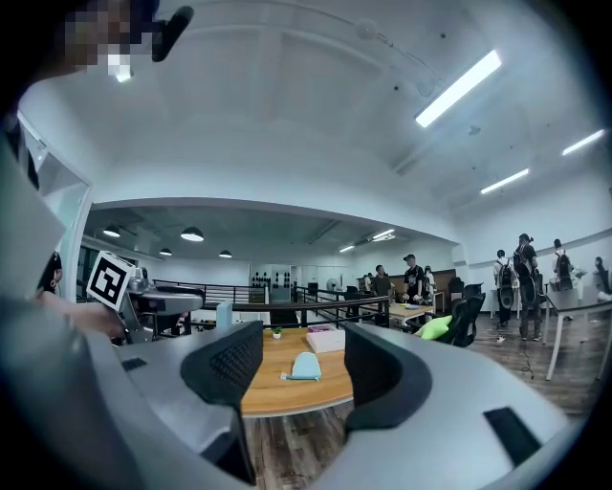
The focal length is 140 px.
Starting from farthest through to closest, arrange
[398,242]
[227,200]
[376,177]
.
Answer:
1. [398,242]
2. [376,177]
3. [227,200]

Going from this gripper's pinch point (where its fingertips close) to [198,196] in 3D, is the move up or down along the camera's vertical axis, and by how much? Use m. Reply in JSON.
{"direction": "up", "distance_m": 0.683}

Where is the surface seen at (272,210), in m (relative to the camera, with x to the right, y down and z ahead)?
(-0.427, -0.526, 1.798)

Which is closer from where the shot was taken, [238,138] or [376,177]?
[238,138]

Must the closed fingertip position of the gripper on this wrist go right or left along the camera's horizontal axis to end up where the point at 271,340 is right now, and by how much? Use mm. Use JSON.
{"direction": "left", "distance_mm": 268}

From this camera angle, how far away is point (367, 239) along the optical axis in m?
5.344

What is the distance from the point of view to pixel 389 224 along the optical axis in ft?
7.152

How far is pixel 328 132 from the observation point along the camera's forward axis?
2.022m

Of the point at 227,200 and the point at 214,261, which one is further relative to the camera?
the point at 214,261

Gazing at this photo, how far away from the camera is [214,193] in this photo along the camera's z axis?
1461 mm

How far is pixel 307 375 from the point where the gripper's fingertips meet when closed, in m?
0.731

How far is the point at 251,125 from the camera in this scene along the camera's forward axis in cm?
176.9

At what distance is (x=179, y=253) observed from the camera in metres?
5.215

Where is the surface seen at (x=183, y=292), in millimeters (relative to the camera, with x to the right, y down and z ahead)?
(-241, 82, 229)

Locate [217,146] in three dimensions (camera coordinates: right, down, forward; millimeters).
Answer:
(-1221, -1451, 1576)

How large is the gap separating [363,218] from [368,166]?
1.194 m

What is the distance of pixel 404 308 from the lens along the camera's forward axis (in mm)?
2050

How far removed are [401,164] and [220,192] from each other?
3.218m

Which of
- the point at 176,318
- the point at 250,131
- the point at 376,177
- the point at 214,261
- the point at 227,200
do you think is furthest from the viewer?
the point at 214,261

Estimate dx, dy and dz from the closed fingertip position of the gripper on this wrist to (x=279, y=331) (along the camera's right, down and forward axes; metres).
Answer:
(-0.206, 0.623, 1.005)

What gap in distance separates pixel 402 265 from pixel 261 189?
5499mm

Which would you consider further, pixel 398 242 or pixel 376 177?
pixel 398 242

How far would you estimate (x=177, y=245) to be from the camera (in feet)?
17.074

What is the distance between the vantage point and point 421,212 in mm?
2557

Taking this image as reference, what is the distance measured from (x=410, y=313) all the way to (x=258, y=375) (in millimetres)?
2125

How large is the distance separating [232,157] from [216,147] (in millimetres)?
328

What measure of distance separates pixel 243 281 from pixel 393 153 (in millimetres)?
6890
